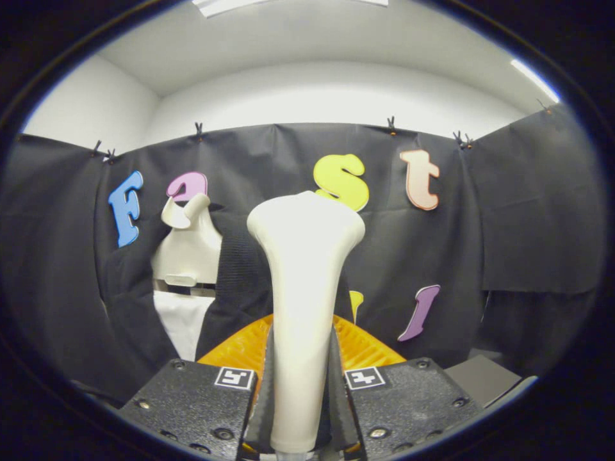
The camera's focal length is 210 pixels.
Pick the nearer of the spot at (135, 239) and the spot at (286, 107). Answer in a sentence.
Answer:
The closer one is the spot at (135, 239).
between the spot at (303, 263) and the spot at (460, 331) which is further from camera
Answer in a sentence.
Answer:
The spot at (460, 331), it's more distant.
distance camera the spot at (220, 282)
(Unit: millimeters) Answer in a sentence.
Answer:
That's 198 millimetres.
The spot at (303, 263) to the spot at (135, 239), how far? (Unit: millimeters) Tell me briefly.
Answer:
Just about 250 millimetres.
